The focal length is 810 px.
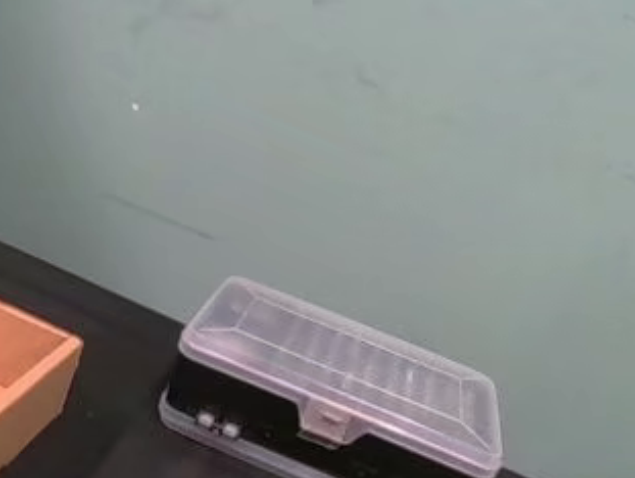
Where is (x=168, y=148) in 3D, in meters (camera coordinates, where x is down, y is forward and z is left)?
(-0.083, 0.738, 0.137)

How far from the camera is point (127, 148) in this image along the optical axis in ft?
2.451

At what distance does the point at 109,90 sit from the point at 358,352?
43.5 cm

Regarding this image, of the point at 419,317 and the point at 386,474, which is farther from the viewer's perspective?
the point at 419,317

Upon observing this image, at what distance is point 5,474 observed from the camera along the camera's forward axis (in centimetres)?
30.3

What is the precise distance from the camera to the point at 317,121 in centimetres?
70.3

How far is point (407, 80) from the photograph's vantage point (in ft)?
2.226

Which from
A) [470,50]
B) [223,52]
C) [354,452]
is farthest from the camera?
[223,52]

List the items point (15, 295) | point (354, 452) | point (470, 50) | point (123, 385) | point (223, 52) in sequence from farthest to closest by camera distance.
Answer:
point (223, 52) > point (470, 50) > point (15, 295) > point (123, 385) > point (354, 452)

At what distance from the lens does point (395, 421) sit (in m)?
0.368

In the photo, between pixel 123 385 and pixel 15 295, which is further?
pixel 15 295

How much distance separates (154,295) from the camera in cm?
78.2

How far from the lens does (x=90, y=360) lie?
40.2 centimetres

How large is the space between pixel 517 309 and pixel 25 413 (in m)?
0.491

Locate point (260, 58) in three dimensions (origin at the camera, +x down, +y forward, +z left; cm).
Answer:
(-15.2, 70.0, 5.0)

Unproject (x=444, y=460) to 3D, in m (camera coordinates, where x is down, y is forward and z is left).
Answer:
(0.101, 0.367, -0.057)

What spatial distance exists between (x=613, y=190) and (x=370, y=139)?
0.194m

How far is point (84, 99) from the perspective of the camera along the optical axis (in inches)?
29.31

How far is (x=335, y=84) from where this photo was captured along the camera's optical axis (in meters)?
0.692

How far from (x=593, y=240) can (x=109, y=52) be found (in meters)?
0.443

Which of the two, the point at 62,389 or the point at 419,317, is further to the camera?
the point at 419,317

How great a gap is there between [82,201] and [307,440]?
0.481 m

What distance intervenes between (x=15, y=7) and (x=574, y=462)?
2.143ft
